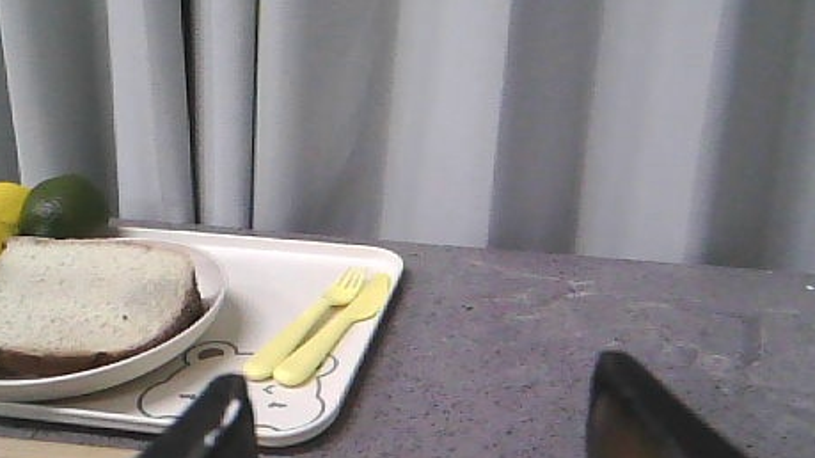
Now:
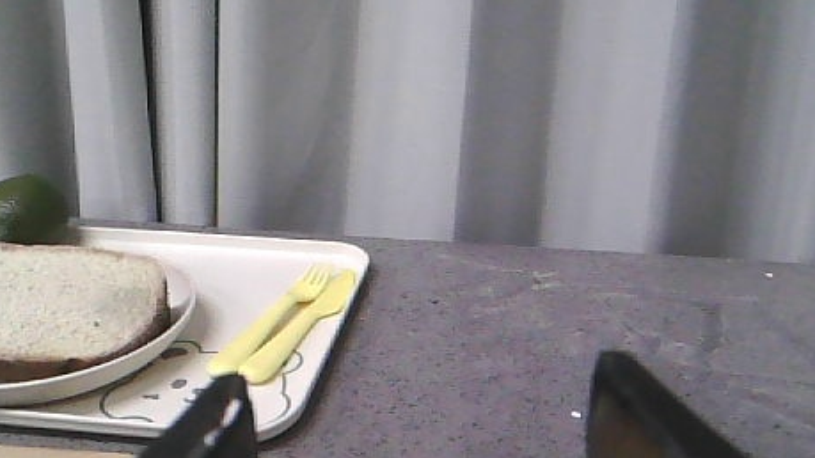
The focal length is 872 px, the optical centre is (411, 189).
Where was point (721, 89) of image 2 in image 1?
[764, 99]
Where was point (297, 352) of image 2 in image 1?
[331, 355]
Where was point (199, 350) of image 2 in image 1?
[235, 351]
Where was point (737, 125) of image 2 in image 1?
[779, 135]
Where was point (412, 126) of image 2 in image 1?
[449, 132]
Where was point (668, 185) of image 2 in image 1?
[707, 195]
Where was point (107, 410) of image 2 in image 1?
[145, 409]
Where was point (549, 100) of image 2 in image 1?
[587, 107]
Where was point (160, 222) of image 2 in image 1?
[198, 224]
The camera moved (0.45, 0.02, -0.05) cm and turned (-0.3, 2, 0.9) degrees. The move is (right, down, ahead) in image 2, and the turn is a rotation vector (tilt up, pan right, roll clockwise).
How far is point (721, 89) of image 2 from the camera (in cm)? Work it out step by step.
Match in image 1: (764, 99)
Lens distortion: small
With the camera's turn undone = (764, 99) rotated by (0.3, -2, -0.9) degrees = (728, 90)
Parallax in x = 728 - 721 = 7 px, too small to triangulate
Estimated depth ≈ 73.8 cm
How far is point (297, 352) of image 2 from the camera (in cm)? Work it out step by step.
Match in image 1: (331, 355)
Lens distortion: small
With the camera's turn undone = (331, 355) rotated by (0.3, -2, -0.9) degrees = (303, 352)
Parallax in x = 303 - 297 = 6 px, too small to triangulate
Estimated depth ≈ 58.5 cm
